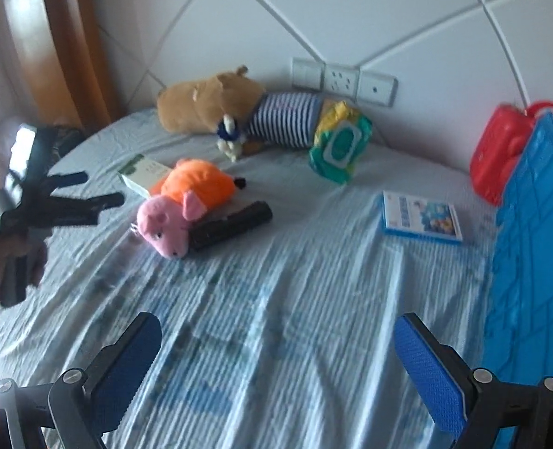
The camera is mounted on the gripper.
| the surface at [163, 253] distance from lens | 45 cm |
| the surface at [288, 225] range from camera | 52 cm |
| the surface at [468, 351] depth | 35 cm |
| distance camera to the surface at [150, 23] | 63 cm |
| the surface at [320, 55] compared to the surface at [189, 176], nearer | The surface at [189, 176] |
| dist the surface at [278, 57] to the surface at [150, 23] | 41 cm |
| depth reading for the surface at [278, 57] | 64 cm |
